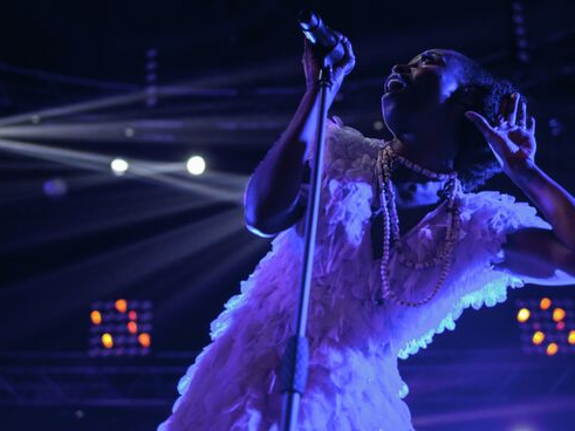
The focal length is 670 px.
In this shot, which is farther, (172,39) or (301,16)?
(172,39)

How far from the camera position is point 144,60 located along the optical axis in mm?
7222

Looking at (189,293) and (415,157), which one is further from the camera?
(189,293)

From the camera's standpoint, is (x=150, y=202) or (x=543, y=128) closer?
(x=543, y=128)

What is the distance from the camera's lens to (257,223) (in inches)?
54.7

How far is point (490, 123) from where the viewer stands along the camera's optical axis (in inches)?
66.1

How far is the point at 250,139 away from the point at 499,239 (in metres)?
5.92

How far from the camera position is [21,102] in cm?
682

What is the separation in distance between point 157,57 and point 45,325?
10.7 feet

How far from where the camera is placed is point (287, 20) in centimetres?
669

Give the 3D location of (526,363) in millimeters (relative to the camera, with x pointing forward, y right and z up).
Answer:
(7037, 2485, -1541)

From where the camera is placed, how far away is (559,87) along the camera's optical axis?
6342mm

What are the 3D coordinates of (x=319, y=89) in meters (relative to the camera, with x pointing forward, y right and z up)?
(1.33, 0.06, 0.25)

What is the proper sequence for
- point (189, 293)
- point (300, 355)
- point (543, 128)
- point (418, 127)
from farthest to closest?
point (189, 293)
point (543, 128)
point (418, 127)
point (300, 355)

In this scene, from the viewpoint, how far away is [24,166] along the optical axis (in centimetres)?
750

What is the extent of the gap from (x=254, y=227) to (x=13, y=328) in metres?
6.99

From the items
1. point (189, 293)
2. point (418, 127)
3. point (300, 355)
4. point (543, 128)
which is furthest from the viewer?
point (189, 293)

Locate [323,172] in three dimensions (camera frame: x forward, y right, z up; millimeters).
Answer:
(1535, 83, 98)

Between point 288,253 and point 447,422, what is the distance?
679 cm

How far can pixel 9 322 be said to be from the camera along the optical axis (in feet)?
24.9

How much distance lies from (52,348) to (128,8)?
379 centimetres

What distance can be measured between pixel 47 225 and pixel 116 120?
1.79m

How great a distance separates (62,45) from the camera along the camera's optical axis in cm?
693
